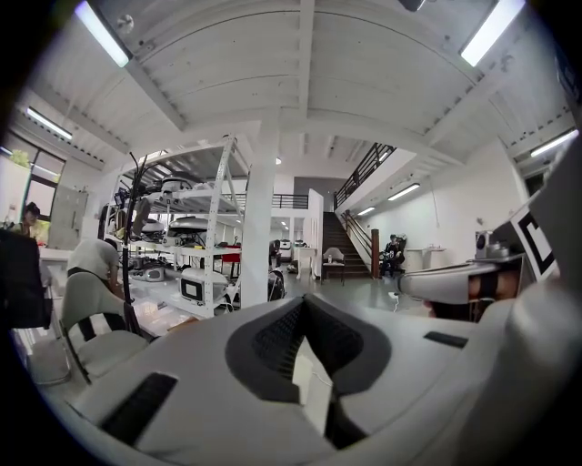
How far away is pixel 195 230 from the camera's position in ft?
3.263

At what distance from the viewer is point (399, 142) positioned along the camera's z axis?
1.502 meters

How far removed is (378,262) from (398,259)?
73.6 centimetres

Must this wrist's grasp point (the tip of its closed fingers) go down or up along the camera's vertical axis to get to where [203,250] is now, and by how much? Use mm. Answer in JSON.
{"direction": "down", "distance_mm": 82}

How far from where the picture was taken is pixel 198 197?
88.3 centimetres

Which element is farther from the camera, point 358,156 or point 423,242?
point 358,156

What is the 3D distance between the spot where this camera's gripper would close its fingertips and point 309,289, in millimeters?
2382

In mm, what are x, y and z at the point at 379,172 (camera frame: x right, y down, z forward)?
(2011, -1421, 2991)

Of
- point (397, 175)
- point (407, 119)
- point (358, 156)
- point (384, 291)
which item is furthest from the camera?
point (358, 156)

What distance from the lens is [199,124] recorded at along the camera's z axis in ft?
4.474

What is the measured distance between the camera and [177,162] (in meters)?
0.993

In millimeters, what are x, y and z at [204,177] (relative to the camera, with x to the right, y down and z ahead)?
(-1119, -622, 1379)

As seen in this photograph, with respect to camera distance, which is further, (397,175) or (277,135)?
(397,175)

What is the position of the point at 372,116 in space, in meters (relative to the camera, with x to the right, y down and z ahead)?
(0.979, -1.514, 1.386)

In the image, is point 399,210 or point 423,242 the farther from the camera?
point 399,210

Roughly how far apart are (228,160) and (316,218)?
255.8 cm

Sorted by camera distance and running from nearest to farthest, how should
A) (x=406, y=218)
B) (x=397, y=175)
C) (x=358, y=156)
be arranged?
(x=397, y=175) < (x=406, y=218) < (x=358, y=156)

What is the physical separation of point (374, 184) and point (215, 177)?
3.605 metres

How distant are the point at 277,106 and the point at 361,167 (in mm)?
4151

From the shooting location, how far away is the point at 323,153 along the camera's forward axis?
6193 mm

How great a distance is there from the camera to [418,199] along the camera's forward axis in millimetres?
2916

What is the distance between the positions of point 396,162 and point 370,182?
1175mm

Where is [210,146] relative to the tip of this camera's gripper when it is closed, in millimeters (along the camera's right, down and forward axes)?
(-693, -702, 752)

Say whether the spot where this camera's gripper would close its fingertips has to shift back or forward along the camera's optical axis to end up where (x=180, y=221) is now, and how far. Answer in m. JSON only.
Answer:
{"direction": "forward", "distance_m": 0.796}

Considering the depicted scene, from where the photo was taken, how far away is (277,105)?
1367mm

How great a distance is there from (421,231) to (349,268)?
7.039 feet

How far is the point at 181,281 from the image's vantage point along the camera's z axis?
82.7cm
